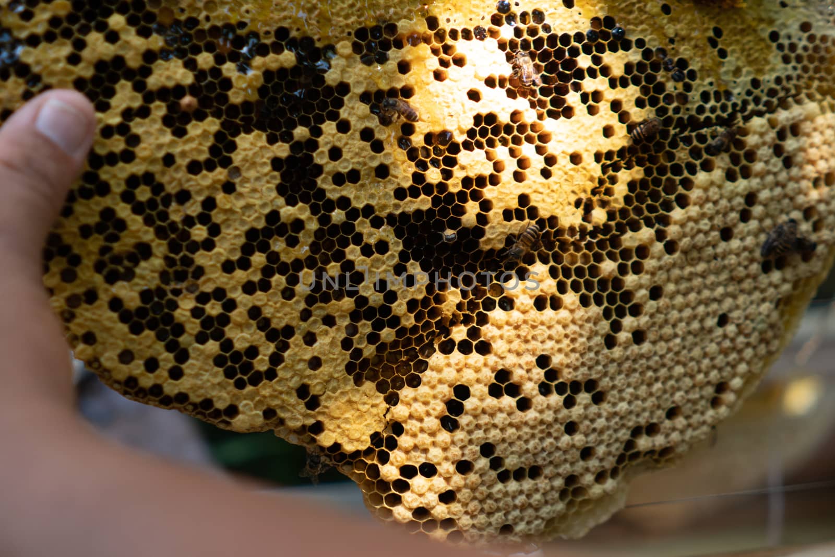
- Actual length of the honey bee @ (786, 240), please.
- 0.6 inches
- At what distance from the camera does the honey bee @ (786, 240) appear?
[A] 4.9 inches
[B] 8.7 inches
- B
